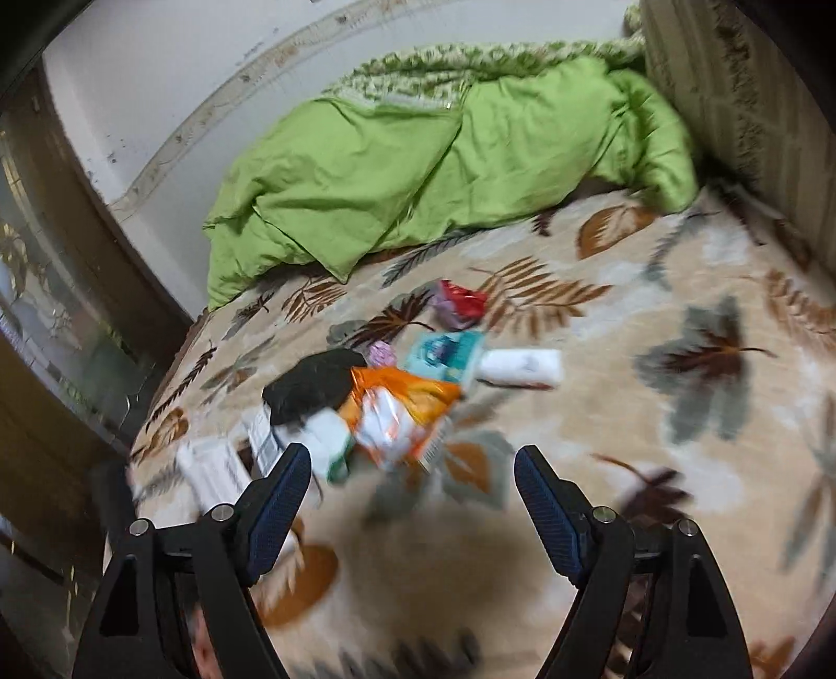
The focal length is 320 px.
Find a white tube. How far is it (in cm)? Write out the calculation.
Location: (520, 366)
Endpoints: (518, 387), (520, 348)
Apparent size = sqrt((520 - 518)^2 + (387 - 348)^2) = 39 px
Actual size ≈ 3.1 cm
Distance from the camera = focal length * actual size / apparent size = 320 * 3.1 / 39 = 25.4 cm
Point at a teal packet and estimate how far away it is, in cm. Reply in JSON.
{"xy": [444, 353], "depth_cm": 27.2}
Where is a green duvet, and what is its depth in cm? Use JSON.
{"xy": [418, 157], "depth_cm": 43.6}
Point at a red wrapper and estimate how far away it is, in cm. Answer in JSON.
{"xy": [460, 303], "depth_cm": 29.8}
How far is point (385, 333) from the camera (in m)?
0.37
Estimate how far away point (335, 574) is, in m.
0.20
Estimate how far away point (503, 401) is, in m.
0.25
